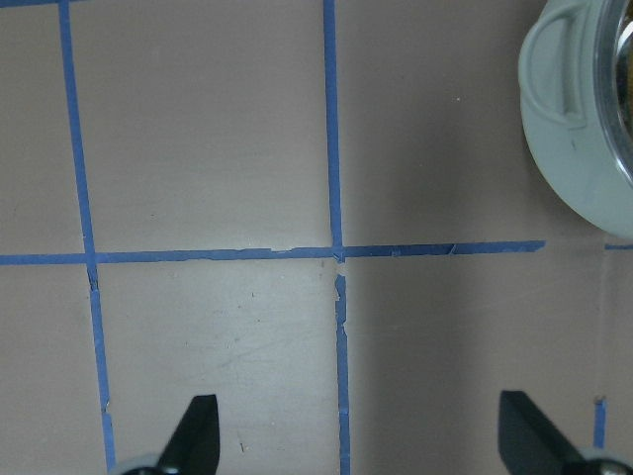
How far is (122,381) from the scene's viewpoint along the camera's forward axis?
470 mm

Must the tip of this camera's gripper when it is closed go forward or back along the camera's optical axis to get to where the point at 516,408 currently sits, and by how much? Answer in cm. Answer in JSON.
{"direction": "back", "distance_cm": 2.8}

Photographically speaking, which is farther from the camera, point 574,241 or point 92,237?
point 92,237

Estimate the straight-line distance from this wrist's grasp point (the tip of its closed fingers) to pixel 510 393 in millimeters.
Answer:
51

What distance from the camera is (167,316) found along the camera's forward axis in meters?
0.456

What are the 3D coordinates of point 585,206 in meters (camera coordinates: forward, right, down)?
(0.361, 0.209, -0.026)

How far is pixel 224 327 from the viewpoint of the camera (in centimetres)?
45.4

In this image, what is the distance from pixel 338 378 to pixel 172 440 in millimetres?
350

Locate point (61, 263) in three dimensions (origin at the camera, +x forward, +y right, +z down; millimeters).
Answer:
(457, -256, 24)

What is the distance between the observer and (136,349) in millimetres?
464

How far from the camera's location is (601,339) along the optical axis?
0.427 m

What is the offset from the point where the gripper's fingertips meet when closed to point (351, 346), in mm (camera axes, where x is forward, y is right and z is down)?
(287, 19, 47)

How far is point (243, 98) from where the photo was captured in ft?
1.383

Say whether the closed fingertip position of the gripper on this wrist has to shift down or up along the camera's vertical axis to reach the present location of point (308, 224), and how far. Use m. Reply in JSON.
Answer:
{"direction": "up", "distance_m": 0.072}

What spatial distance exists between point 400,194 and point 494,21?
168 millimetres

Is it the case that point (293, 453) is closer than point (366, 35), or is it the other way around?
point (366, 35)

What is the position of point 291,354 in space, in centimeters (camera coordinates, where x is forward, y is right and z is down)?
(45.3, -2.7, 11.4)

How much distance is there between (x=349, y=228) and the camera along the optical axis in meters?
0.431

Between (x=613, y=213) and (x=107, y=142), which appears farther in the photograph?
(x=107, y=142)

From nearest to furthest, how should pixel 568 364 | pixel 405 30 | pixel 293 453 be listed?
1. pixel 405 30
2. pixel 568 364
3. pixel 293 453

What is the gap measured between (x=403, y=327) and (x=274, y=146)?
0.689 feet

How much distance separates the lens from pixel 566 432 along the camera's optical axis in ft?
1.452

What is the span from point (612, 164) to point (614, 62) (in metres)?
0.060

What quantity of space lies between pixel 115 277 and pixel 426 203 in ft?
1.021

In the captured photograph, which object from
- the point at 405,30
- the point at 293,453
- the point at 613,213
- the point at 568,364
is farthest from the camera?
the point at 293,453

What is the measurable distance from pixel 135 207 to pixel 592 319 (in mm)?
444

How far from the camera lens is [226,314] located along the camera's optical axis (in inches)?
17.79
